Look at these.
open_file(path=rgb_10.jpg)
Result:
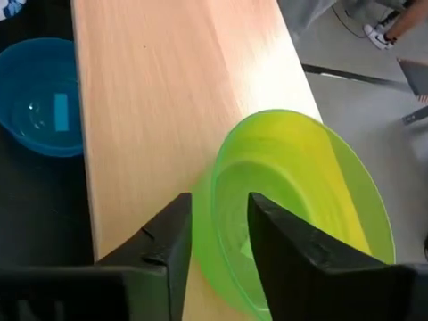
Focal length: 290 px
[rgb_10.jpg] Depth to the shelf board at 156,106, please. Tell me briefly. Estimated at 0.174 m.
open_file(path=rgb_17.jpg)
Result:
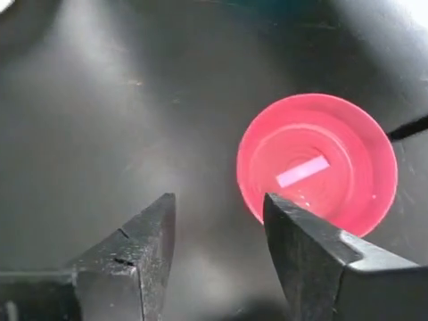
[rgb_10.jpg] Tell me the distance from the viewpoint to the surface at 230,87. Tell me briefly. Approximately 0.212 m.
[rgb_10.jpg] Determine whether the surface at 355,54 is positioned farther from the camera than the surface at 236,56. Yes
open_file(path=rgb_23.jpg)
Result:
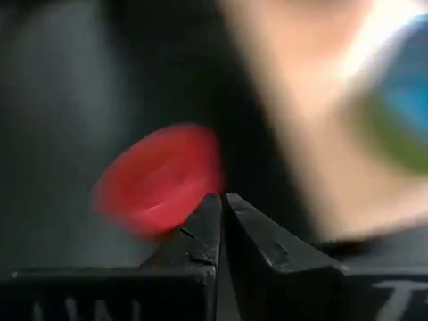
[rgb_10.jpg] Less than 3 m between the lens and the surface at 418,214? Yes
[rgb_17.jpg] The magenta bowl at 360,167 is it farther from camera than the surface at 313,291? Yes
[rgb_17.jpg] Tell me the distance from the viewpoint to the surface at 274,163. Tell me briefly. Roughly 0.266 m.
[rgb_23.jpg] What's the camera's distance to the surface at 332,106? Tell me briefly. Maybe 0.252 m.
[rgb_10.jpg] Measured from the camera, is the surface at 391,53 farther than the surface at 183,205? Yes
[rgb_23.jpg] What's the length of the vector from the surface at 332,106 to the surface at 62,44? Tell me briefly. Roughly 0.403 m.
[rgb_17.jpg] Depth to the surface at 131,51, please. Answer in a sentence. The depth is 0.297 m.
